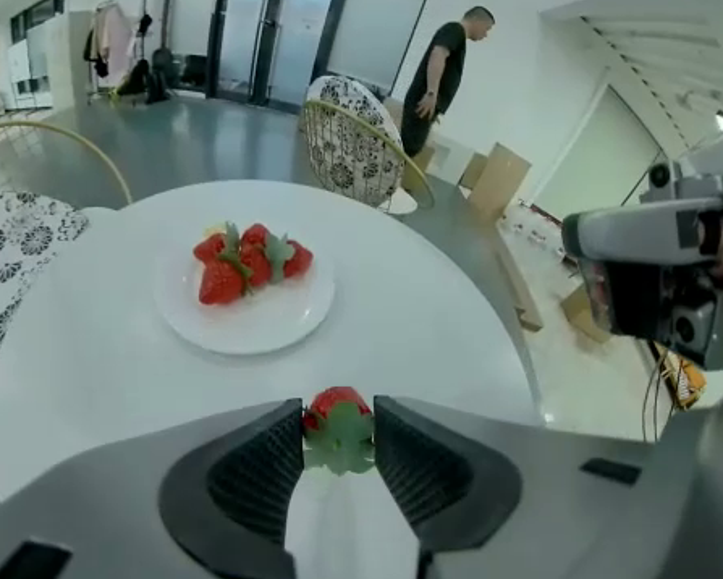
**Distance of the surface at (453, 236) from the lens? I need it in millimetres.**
Around 2135 millimetres

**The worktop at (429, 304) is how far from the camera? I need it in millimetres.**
Around 263 millimetres

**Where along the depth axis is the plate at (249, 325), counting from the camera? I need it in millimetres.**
Around 168 millimetres

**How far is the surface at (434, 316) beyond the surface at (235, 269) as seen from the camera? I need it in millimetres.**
Around 86 millimetres

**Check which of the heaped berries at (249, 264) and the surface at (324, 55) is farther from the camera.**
The surface at (324, 55)

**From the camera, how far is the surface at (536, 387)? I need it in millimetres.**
Around 1510 millimetres

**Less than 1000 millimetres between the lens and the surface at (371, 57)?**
No

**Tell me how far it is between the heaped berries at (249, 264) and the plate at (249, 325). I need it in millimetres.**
Around 48 millimetres

